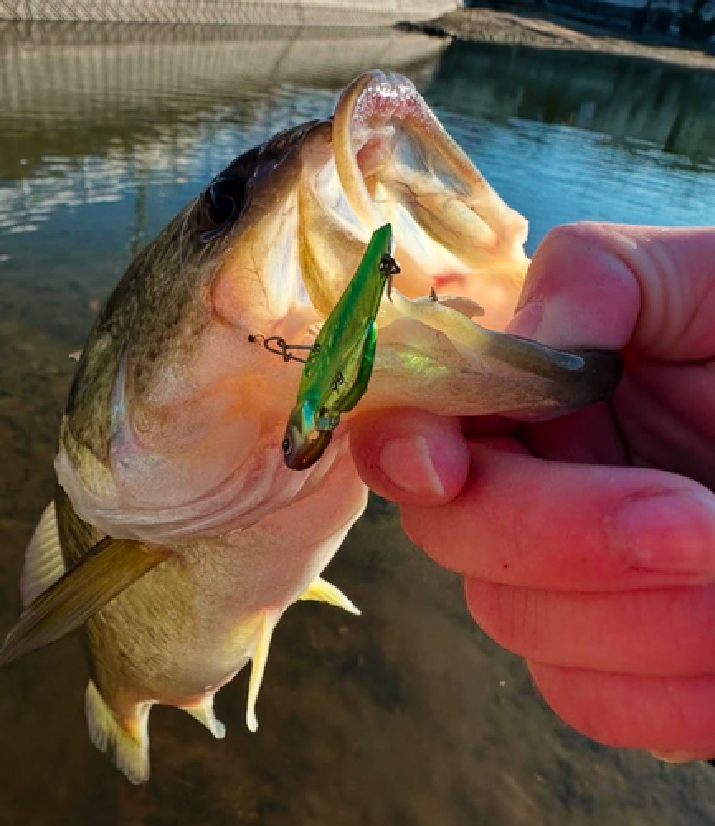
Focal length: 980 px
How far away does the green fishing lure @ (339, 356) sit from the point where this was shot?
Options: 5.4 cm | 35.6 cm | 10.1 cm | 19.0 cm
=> 19.0 cm
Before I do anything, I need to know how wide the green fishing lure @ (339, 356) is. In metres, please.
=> 0.012 m
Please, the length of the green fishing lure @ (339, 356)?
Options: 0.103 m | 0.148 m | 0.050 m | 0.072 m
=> 0.050 m
